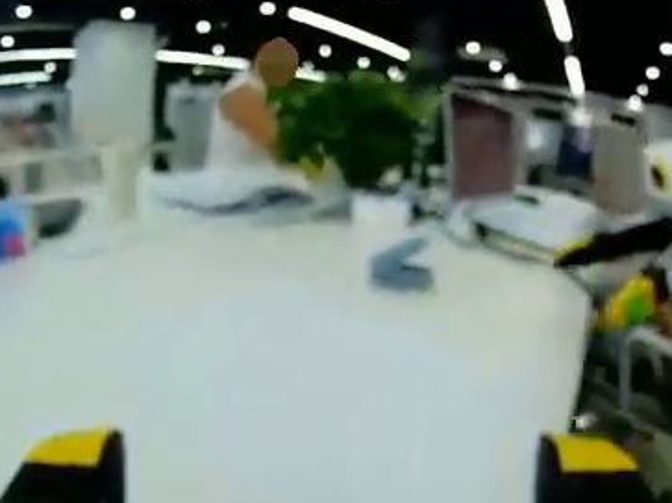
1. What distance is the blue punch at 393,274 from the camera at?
About 0.430m from the camera.
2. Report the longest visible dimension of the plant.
I'd guess 0.279m.
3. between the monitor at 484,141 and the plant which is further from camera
The monitor is the farther one.
